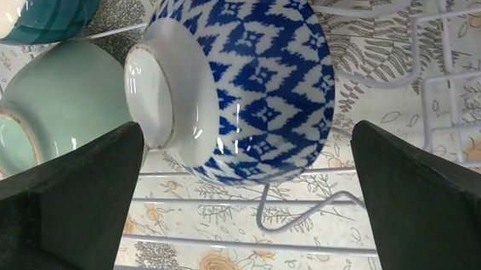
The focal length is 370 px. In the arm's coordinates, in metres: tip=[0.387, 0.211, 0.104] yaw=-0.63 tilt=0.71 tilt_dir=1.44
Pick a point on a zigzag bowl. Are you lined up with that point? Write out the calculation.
Zigzag bowl: pixel (241, 71)
Going straight down, the gripper lands at: (247, 128)
Error right in the image ~ -0.001 m
Error up in the image ~ 0.024 m
Image right, in the arm's axes = (cos(yaw), sin(yaw)) = (cos(-0.63), sin(-0.63)) = (0.808, -0.589)
Image up, in the arm's axes = (-sin(yaw), cos(yaw)) = (0.589, 0.808)
Move = error right * image right + error up * image up = -0.001 * (0.808, -0.589) + 0.024 * (0.589, 0.808) = (0.013, 0.020) m
Goal = tip + move = (0.387, 0.211) + (0.013, 0.020) = (0.400, 0.231) m
Length of the move = sqrt(0.013**2 + 0.020**2) = 0.024 m
Lined up (within 0.02 m)? 0.024 >= 0.02, so no
